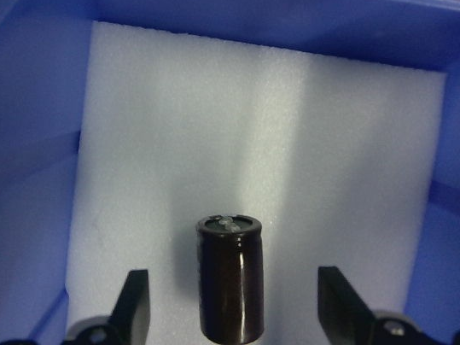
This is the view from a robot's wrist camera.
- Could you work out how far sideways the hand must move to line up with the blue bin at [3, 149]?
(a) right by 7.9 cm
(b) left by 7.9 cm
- (b)
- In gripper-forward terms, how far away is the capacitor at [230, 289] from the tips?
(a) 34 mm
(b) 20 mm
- (b)
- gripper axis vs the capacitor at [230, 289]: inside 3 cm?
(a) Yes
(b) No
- (a)
